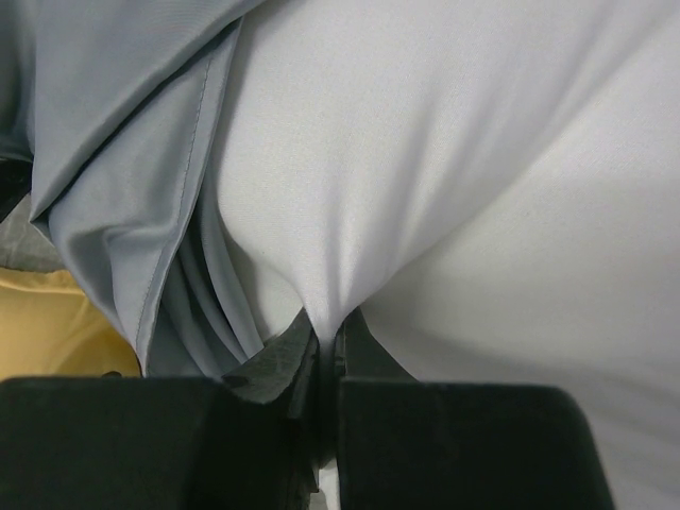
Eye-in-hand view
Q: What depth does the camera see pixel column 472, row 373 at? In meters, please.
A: 0.144 m from the camera.
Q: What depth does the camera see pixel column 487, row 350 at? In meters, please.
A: 0.141 m from the camera.
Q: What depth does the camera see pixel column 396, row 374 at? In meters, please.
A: 0.079 m from the camera.
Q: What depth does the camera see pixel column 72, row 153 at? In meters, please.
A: 0.144 m from the camera.
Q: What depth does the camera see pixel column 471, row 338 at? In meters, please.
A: 0.140 m from the camera.
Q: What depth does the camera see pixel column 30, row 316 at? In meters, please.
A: 0.357 m from the camera.
